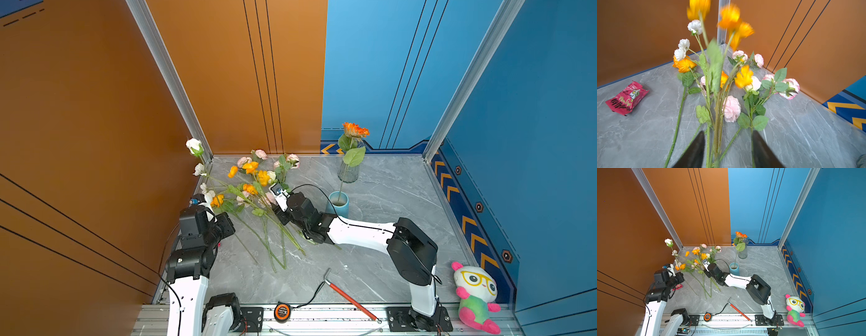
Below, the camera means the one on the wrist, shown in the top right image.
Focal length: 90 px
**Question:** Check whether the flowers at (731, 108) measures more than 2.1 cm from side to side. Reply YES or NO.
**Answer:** YES

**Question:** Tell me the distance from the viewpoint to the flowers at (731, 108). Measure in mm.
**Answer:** 268 mm

